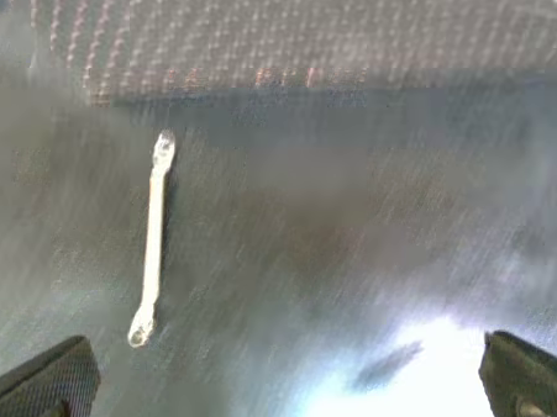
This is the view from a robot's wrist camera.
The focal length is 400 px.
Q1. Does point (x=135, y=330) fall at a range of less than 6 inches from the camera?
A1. No

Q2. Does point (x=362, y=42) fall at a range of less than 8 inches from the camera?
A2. No

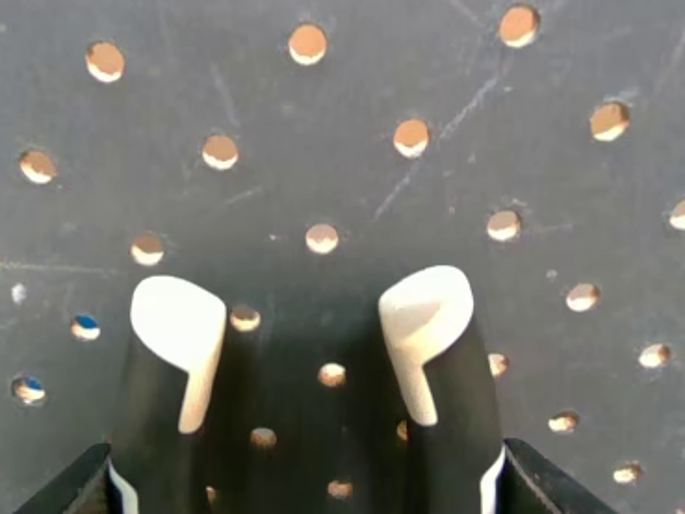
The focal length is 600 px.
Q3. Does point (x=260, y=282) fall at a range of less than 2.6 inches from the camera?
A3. No

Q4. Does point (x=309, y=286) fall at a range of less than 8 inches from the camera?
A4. Yes

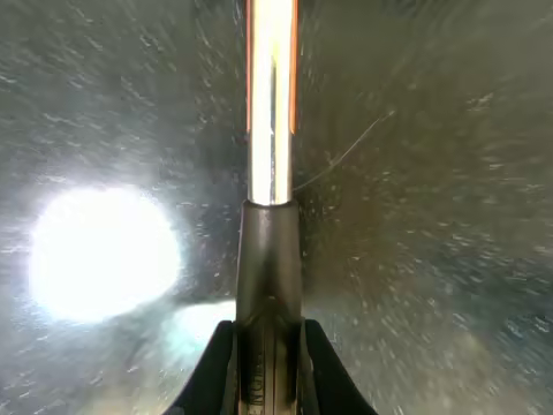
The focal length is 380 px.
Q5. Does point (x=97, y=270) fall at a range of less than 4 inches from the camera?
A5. No

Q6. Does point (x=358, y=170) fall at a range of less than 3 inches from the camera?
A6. No

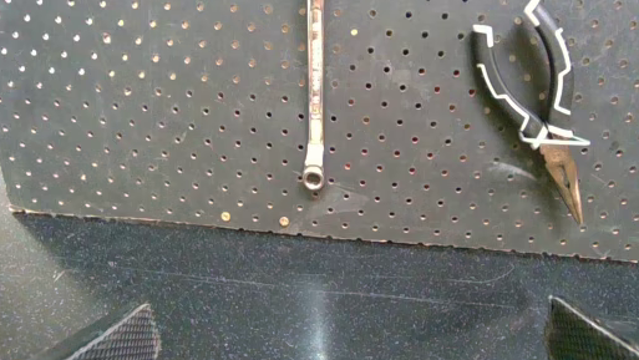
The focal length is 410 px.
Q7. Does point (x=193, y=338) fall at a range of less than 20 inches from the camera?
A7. Yes

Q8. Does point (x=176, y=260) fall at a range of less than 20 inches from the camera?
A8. Yes

